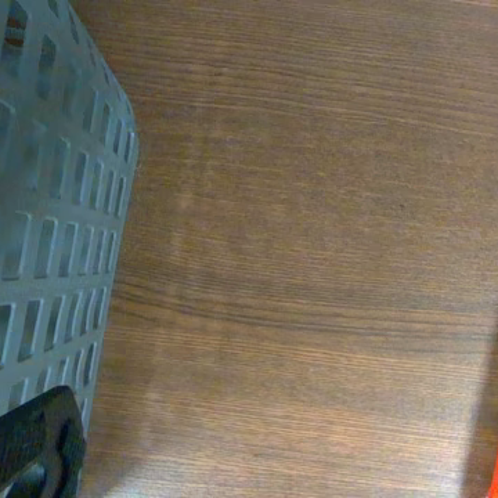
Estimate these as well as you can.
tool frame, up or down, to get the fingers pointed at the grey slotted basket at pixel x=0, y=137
It's up in the gripper's frame.
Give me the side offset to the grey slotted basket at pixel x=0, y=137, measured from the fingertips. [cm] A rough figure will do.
Probably 12 centimetres left.
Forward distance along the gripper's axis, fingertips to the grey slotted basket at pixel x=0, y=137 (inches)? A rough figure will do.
Still 4 inches.
